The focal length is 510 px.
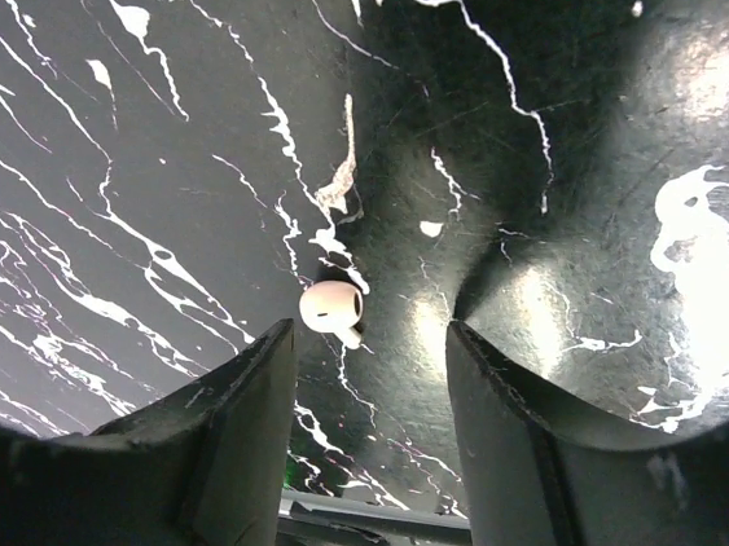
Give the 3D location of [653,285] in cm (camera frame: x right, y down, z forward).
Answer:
(6.9, 0.3, 12.0)

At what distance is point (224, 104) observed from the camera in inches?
4.72

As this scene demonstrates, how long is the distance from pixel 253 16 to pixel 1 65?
80 millimetres

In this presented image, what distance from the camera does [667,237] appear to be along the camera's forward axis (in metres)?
0.109

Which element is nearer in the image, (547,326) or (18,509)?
(18,509)

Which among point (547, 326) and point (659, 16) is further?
point (547, 326)

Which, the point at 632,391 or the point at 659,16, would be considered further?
the point at 632,391

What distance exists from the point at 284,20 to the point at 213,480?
0.280 ft

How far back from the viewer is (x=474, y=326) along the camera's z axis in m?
0.151

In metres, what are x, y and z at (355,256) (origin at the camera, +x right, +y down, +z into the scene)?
(-0.003, -0.005, 0.145)

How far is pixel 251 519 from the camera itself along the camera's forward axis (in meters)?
0.098

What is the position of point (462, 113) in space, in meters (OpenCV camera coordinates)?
(0.020, -0.033, 0.103)

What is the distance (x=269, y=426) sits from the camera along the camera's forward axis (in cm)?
11.3

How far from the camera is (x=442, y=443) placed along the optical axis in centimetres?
21.2

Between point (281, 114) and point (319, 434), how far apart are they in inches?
6.74

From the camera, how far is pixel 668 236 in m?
0.109

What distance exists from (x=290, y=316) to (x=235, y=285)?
0.86 inches

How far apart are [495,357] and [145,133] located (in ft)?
0.348

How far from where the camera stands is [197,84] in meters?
0.118

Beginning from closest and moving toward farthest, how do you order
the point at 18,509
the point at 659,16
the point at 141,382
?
1. the point at 18,509
2. the point at 659,16
3. the point at 141,382

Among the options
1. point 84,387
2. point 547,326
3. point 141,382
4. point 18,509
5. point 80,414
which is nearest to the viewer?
point 18,509

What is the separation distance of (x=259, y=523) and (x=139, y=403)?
21.8 centimetres

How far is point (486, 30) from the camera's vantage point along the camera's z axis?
0.295ft
